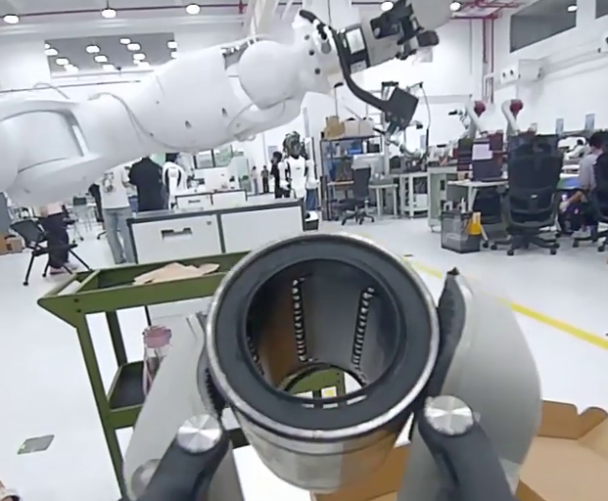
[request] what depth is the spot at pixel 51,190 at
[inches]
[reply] 23.0 in.
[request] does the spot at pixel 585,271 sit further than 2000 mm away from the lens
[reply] Yes.
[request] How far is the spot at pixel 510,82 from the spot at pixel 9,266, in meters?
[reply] 6.660 m.
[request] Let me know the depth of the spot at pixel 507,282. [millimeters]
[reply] 3390 mm.
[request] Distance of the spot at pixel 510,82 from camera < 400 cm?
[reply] No.
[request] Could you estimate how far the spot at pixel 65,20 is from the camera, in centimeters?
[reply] 662.8 cm.
